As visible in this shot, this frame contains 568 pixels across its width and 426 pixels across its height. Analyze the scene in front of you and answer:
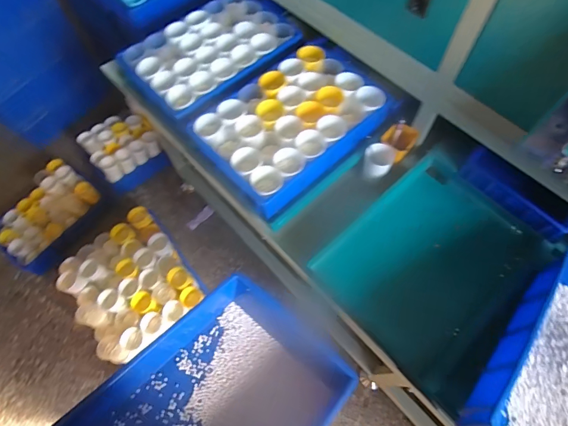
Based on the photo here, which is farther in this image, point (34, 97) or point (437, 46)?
point (34, 97)

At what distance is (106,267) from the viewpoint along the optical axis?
1086 mm

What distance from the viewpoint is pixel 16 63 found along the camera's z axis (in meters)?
1.330

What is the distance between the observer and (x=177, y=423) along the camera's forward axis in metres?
0.542

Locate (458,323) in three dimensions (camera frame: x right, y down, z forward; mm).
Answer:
(338, 215, 683)

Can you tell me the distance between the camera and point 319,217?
37.14 inches

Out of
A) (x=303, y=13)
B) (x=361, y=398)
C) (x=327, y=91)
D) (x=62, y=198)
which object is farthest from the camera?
(x=62, y=198)

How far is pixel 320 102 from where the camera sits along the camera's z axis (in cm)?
78.7

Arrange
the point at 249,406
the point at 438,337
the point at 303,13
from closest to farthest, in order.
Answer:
the point at 249,406
the point at 438,337
the point at 303,13

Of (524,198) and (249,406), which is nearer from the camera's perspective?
(249,406)

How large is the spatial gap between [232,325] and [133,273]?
549 mm

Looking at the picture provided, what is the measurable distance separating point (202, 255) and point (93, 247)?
389 mm

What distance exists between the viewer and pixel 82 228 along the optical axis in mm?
1379

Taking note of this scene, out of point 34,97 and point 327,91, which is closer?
point 327,91

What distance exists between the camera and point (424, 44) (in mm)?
663

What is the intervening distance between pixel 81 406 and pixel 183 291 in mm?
604

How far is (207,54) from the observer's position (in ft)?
2.841

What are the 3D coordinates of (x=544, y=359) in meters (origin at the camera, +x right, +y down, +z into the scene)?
(0.438, 0.247, 0.591)

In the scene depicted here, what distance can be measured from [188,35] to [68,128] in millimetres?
1016

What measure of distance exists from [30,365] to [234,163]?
107.7 centimetres

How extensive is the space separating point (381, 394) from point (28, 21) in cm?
181.9

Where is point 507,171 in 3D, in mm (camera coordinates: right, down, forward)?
(461, -86, 724)

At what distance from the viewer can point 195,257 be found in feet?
4.510
